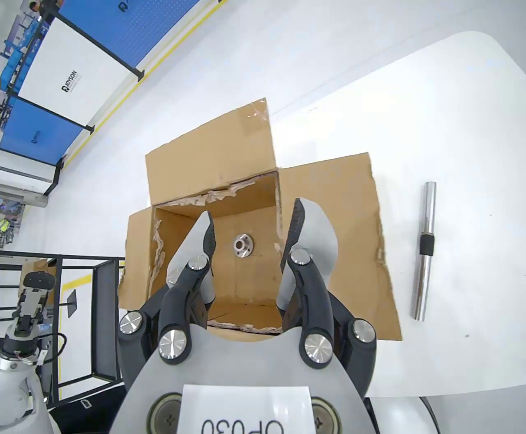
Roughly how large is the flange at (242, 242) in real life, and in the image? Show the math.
Physical size ≈ 5.5 cm
Endpoints: (241, 234), (246, 257)
Apparent size = √((246 − 241)² + (257 − 234)²) = 24 px
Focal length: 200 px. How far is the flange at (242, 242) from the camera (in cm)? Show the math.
Depth = focal length × physical size / apparent size = 200 × 5.5 / 24 = 45.8 cm
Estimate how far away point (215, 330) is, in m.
0.303
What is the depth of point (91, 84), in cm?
258.5
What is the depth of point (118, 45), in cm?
223.2
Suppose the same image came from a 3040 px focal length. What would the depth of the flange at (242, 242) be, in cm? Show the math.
Depth = focal length × physical size / apparent size = 3040 × 5.5 / 24 = 696.7 cm
